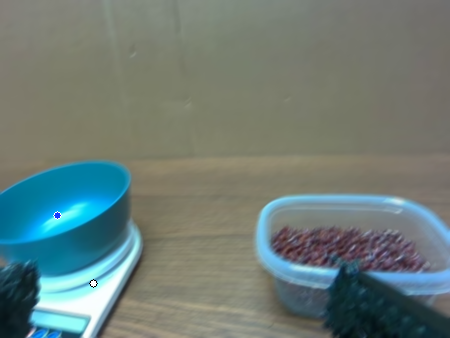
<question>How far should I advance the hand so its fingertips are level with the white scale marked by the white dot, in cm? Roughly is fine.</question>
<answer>17 centimetres along the approach axis.</answer>
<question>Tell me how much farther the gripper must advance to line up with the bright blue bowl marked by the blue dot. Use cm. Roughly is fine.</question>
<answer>Approx. 27 centimetres.</answer>
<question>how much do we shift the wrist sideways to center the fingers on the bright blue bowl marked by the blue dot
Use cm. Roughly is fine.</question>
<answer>I'd say 18 centimetres to the left.</answer>
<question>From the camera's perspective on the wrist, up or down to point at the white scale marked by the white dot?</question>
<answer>Down in the wrist-cam view.</answer>
